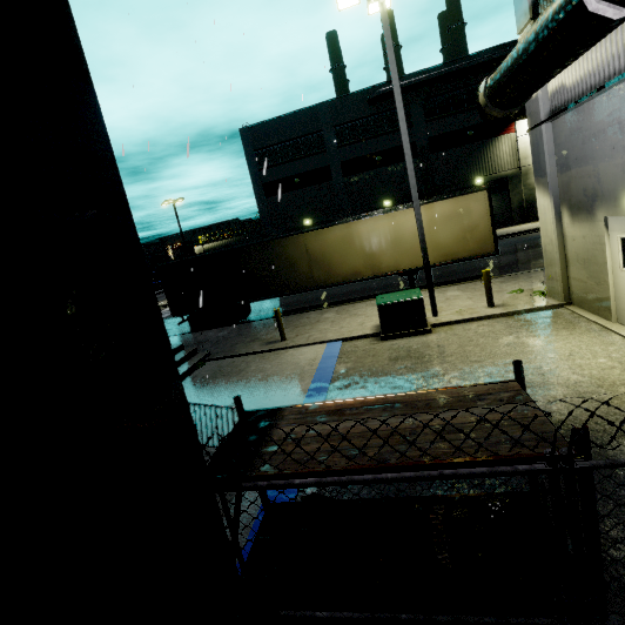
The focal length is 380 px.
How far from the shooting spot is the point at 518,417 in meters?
2.69

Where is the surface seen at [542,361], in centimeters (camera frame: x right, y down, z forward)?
(478, 101, 813)

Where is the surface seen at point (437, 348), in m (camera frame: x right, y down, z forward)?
(3.27, 0.94, 10.08)

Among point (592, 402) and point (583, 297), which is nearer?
point (592, 402)

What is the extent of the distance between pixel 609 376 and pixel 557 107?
683 cm

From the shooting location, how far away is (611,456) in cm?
513

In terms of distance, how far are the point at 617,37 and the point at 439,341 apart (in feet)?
23.4

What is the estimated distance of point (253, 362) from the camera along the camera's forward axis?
12.2 metres

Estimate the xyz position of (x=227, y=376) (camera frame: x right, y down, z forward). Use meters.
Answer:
(-2.60, 1.94, 11.36)

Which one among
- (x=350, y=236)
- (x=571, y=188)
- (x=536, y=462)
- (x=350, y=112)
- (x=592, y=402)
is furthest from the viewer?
(x=350, y=112)

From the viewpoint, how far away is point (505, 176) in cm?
3368

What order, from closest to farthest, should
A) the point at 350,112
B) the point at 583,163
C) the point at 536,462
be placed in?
the point at 536,462 → the point at 583,163 → the point at 350,112

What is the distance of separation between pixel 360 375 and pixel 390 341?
95.6 inches

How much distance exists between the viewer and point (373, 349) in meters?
11.1

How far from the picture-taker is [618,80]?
6.83 metres

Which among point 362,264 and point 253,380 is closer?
point 253,380

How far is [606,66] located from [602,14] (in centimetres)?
307

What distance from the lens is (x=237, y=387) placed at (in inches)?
406

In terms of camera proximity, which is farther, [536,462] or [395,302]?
[395,302]

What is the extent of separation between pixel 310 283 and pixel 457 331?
7779mm

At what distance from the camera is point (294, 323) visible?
15852mm

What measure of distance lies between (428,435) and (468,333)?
8.74m

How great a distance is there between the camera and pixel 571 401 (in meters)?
6.51
